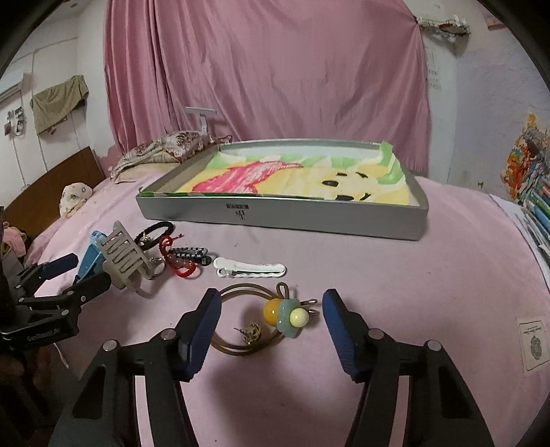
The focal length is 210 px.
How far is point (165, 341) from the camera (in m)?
0.067
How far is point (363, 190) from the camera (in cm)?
24.8
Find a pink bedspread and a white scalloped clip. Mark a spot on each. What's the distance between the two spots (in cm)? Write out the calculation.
Pink bedspread: at (378, 275), depth ≈ 14.8 cm
White scalloped clip: at (249, 268), depth ≈ 16.6 cm
Offset in the image plane ≈ 10.0 cm
Depth offset = 16.6 − 14.8 = 1.8 cm
Total distance = √(offset in the image plane² + depth offset²) = √(10.0² + 1.8²) = 10.2 cm
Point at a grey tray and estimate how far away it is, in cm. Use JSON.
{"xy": [285, 217], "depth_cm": 19.3}
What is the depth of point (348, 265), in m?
0.161
